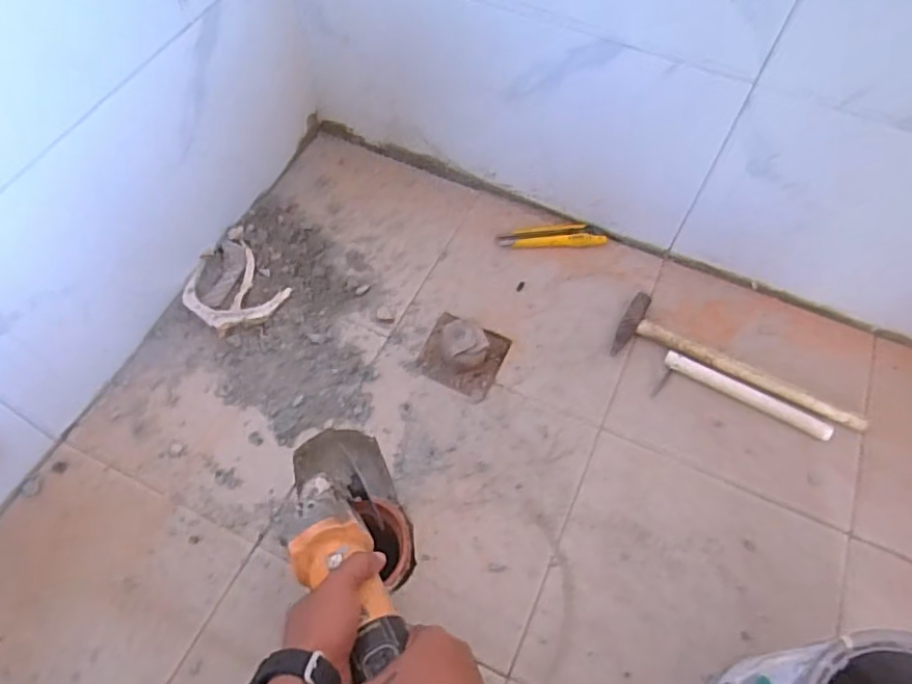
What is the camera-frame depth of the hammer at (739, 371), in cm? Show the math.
Edges: (613, 342), (868, 422)
Real size parallel to the image plane ≈ 34.3 cm
Size in pixels = sqrt((868 - 613)^2 + (422 - 342)^2) = 267 px
Focal length ≈ 620 px
Distance from the camera = focal length * real size / size in pixels = 620 * 34.3 / 267 = 79.6 cm
